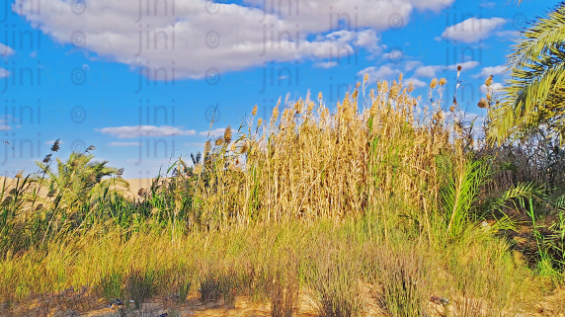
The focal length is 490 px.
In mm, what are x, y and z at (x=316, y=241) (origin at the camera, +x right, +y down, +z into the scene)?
(381, 936, 5481)

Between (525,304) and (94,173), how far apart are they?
27.5 ft

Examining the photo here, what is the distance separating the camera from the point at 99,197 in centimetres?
749

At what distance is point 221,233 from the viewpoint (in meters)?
6.64

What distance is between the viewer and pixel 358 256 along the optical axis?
4.68 meters

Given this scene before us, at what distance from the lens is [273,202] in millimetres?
7848

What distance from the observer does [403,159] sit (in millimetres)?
7704

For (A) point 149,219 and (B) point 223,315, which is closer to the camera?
(B) point 223,315

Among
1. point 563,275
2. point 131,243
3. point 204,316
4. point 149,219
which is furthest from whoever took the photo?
point 149,219

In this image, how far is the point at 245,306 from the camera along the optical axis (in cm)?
421

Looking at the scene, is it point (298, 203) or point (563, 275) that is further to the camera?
point (298, 203)

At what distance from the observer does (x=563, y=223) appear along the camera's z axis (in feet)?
17.3

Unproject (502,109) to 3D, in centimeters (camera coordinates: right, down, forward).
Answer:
(327, -73, 737)

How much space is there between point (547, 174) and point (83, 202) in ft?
24.2

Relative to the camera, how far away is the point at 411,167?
7.67 m

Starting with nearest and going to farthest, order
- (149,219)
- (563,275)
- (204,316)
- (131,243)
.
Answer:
(204,316) → (563,275) → (131,243) → (149,219)

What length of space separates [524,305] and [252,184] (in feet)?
14.1

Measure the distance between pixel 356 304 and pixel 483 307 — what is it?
103 cm

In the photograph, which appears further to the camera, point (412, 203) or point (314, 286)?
point (412, 203)

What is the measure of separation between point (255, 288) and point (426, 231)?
2680 millimetres

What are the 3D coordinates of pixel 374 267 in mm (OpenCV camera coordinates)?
(876, 1035, 4648)

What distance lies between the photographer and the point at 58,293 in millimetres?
4610

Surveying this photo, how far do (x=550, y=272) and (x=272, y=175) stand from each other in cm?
412
